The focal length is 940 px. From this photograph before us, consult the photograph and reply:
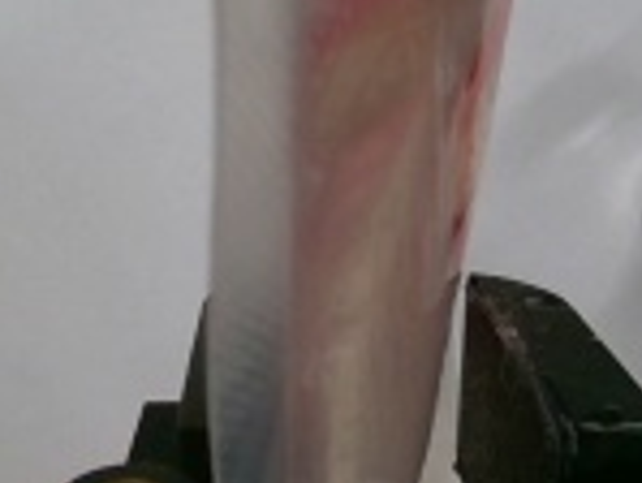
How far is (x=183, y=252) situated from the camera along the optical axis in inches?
10.65

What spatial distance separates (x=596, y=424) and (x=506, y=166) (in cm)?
26.2

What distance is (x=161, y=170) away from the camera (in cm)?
28.5

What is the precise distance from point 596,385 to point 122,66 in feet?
0.81

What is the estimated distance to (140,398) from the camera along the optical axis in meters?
0.24

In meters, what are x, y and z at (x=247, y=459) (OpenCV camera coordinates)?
(-0.006, 0.019, 0.080)

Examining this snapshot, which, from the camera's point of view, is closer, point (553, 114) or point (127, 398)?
point (127, 398)

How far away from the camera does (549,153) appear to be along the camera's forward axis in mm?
341

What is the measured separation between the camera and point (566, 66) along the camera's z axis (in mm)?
370

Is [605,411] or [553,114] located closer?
[605,411]

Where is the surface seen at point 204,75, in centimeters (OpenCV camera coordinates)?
(-3.8, -5.3, 31.2)

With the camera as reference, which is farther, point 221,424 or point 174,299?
point 174,299

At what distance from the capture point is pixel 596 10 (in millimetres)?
396

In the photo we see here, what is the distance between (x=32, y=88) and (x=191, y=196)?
0.197 feet

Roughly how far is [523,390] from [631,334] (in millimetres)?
235

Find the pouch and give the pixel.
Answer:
(351, 256)

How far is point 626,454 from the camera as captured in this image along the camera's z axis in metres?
0.07

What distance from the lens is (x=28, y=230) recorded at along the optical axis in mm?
259
